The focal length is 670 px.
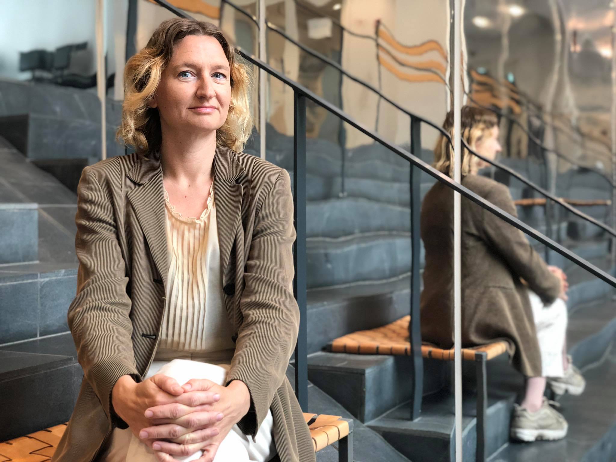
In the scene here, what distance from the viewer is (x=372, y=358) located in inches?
90.0

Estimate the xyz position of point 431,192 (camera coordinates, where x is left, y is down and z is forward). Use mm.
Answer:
(-417, -130, 2260)

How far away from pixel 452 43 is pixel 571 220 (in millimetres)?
1236

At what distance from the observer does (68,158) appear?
317cm

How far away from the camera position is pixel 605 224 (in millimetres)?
3414

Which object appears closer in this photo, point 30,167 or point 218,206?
point 218,206

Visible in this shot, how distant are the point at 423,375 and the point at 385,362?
133 mm

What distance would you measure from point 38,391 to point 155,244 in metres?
0.61

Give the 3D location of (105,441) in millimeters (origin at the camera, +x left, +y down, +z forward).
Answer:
(366, 381, 1208)

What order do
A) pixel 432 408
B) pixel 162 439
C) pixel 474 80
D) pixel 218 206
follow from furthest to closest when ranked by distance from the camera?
pixel 474 80
pixel 432 408
pixel 218 206
pixel 162 439

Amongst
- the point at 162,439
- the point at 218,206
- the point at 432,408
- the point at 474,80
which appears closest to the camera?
the point at 162,439

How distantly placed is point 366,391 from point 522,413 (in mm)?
522

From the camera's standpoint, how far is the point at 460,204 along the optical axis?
88.0 inches

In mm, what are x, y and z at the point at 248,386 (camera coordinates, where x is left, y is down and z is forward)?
(102, 268, 1156)

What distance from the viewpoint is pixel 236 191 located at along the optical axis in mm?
1378

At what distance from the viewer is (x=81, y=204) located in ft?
4.31

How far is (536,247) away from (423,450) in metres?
0.80

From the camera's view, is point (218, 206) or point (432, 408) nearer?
point (218, 206)

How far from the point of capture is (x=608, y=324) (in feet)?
9.02

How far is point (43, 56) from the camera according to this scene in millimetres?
3627

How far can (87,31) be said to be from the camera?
3.51 m

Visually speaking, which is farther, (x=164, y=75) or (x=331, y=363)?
(x=331, y=363)

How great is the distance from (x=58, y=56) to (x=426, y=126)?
7.38 feet
